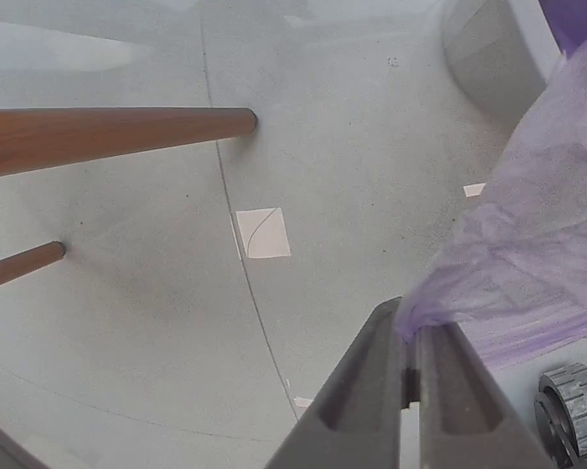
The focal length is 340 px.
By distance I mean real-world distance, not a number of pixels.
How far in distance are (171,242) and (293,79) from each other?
0.24 m

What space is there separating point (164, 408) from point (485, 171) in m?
0.61

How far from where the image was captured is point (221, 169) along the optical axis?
1.209ft

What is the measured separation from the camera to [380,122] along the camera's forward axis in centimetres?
30.2

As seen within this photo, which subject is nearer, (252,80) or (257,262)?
(252,80)

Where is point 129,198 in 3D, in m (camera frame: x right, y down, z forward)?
(-0.204, -0.036, 0.419)

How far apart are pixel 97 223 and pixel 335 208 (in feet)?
1.07

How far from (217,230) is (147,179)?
104 mm

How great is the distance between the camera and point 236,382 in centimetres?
49.1

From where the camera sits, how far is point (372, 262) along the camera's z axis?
1.189 feet

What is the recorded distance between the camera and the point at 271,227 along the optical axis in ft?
1.24

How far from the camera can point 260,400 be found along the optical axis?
496 mm

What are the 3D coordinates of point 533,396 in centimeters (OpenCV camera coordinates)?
(30.9, 25.3, 39.2)

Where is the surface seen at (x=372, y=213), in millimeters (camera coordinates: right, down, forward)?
(79, -20, 341)

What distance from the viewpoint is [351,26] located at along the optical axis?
274 mm

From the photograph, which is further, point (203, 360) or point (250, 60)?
point (203, 360)

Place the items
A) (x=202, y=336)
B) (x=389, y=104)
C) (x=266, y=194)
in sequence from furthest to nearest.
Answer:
(x=202, y=336) > (x=266, y=194) > (x=389, y=104)

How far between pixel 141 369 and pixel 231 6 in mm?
533

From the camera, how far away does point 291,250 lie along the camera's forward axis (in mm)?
382

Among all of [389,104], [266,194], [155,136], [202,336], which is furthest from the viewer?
[202,336]

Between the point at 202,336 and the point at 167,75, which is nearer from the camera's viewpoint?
the point at 167,75

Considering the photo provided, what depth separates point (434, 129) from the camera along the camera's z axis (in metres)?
0.29

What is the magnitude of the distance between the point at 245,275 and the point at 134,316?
20.7 cm
